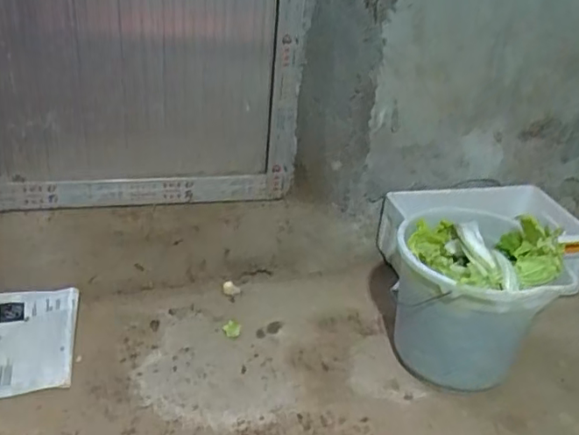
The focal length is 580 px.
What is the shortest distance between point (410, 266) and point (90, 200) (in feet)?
2.280

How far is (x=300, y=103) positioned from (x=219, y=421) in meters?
0.721

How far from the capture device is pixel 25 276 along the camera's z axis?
1.156 metres

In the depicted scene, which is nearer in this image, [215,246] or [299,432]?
[299,432]

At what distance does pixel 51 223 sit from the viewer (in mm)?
1162

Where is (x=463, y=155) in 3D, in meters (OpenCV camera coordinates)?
(0.434, -0.154, 1.481)

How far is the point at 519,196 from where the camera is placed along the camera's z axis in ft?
4.880

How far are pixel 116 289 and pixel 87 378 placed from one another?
9.35 inches

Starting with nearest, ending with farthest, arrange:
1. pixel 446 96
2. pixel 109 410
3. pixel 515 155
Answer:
1. pixel 109 410
2. pixel 446 96
3. pixel 515 155

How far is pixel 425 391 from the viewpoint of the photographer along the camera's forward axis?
1068 millimetres

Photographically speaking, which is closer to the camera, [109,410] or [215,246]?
[109,410]

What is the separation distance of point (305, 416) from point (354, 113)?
27.05 inches

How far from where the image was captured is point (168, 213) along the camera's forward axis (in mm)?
1295

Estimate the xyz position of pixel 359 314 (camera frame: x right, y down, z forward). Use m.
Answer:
(0.148, 0.205, 1.247)

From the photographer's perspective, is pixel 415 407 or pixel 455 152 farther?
pixel 455 152

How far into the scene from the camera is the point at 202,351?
1.086m

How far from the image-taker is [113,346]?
1.066 metres

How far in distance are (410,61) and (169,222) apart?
25.80 inches

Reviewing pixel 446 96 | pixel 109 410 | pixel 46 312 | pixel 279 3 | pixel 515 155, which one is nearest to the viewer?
pixel 109 410

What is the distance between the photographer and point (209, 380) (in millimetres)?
1029

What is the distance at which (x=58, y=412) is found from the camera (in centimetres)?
93.7

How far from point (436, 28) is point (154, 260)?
0.815 meters

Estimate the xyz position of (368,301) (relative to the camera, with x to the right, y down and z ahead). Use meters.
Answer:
(0.174, 0.185, 1.301)
